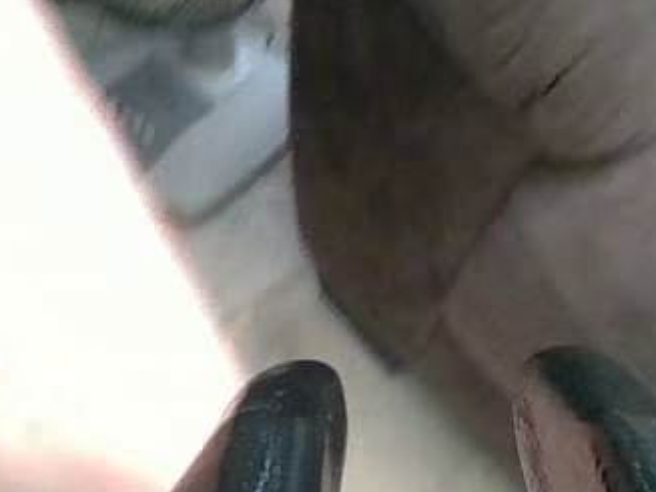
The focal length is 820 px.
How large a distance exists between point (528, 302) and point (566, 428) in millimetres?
416

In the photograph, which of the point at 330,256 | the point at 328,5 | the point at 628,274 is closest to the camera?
the point at 628,274

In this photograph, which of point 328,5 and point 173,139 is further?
point 173,139

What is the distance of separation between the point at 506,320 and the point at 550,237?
0.238ft

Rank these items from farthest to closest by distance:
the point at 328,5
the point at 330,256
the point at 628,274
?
the point at 330,256 > the point at 328,5 > the point at 628,274

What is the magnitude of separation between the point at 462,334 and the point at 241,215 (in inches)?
15.39

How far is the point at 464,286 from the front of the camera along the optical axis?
0.523m

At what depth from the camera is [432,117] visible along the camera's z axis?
0.472 meters

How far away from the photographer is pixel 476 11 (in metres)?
0.379

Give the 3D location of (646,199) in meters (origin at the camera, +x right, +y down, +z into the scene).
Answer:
(0.174, -0.025, 0.437)

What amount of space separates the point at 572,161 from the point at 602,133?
25 mm

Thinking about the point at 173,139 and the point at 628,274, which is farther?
the point at 173,139

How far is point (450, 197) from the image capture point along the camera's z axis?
19.92 inches

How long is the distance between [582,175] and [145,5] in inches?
14.35

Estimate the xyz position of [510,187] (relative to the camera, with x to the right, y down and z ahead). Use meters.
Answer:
(0.105, -0.033, 0.462)

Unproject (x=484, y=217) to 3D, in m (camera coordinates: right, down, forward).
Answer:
(0.094, -0.017, 0.484)

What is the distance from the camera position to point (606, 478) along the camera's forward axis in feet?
0.217

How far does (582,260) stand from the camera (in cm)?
44.7

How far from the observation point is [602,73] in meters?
0.391

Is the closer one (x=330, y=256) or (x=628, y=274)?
(x=628, y=274)

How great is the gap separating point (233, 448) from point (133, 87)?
856mm

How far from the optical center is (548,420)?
0.275ft

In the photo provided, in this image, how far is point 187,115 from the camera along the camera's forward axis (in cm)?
88.2
